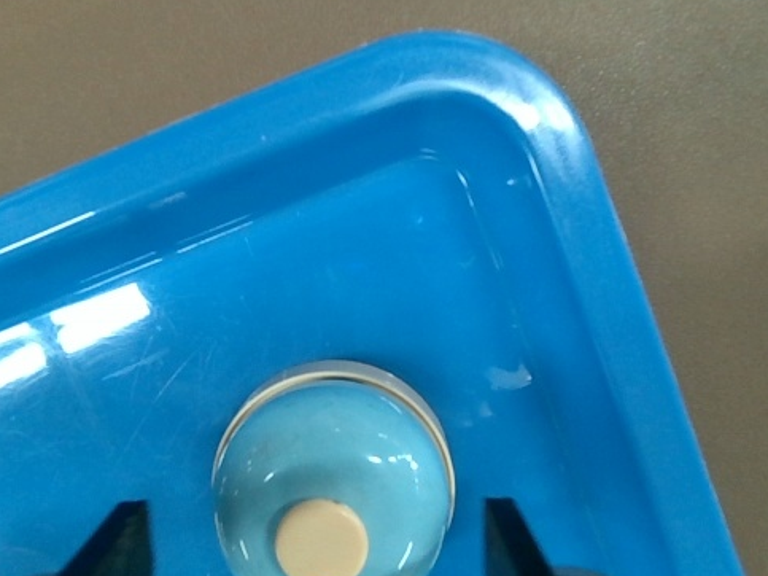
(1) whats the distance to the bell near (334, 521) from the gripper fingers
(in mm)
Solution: Approximately 34 millimeters.
